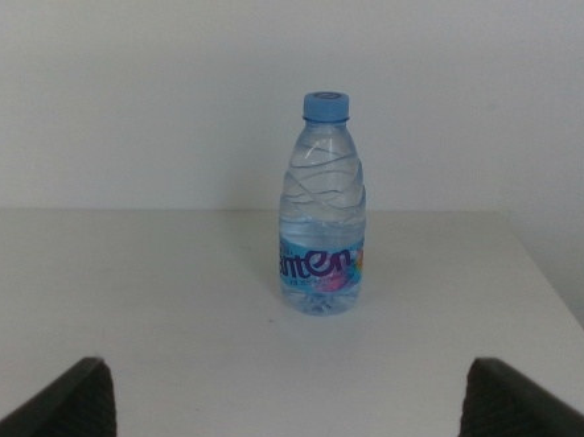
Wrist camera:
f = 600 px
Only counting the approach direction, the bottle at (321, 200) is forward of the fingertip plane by 30.7 cm.
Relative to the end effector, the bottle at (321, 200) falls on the right.
